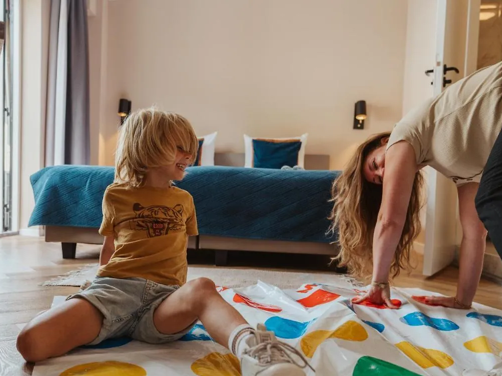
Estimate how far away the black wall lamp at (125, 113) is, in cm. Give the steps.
Edges: (123, 98), (121, 124)
Real size ≈ 28.6 cm
Size in the image = √((123 − 121)² + (124 − 98)²) = 26 px
Focal length ≈ 450 px
Depth = focal length × real size ÷ size in the image = 450 × 28.6 ÷ 26 = 495.0 cm
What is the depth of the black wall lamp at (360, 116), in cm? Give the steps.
Edges: (361, 100), (359, 129)
Real size ≈ 29.8 cm
Size in the image = √((361 − 359)² + (129 − 100)²) = 29 px
Depth = focal length × real size ÷ size in the image = 450 × 29.8 ÷ 29 = 462.4 cm
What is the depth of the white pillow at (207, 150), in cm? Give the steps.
Edges: (209, 133), (206, 166)
Real size ≈ 31.5 cm
Size in the image = √((209 − 206)² + (166 − 133)²) = 33 px
Depth = focal length × real size ÷ size in the image = 450 × 31.5 ÷ 33 = 429.5 cm
